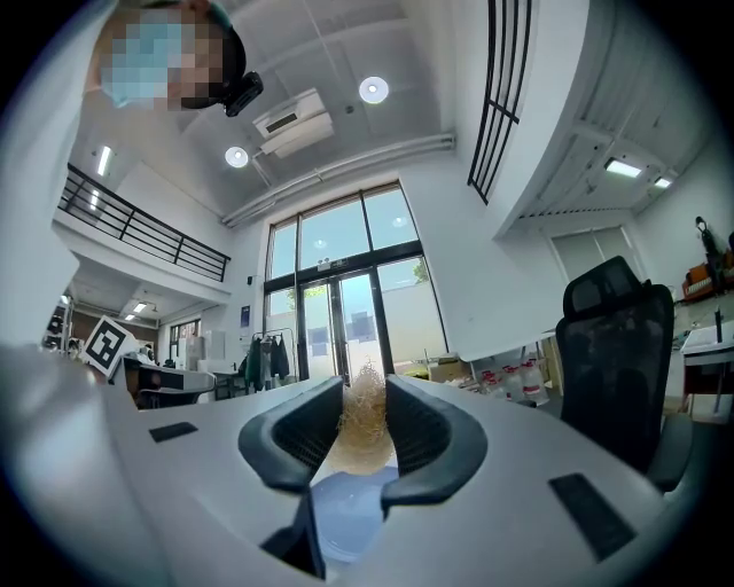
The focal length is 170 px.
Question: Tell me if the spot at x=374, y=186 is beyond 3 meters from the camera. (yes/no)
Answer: yes

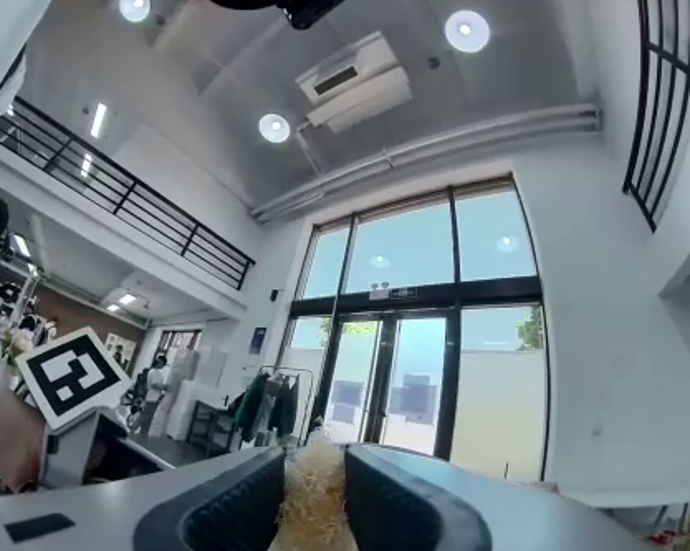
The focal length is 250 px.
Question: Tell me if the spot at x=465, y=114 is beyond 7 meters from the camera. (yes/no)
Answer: no

